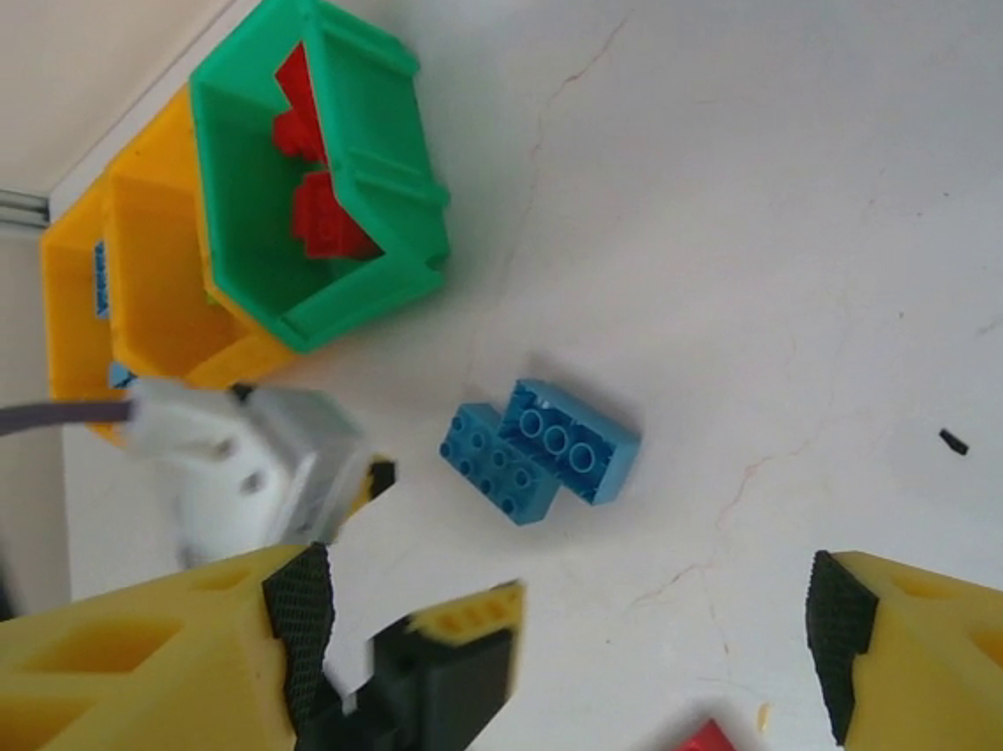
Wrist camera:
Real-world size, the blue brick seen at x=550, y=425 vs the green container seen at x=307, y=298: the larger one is the green container.
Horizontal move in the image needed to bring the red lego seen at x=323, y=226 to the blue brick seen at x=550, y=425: right.
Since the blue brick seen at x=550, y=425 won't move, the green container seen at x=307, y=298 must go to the right in the image to meet it.
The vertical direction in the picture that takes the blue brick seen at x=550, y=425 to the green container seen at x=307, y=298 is up.
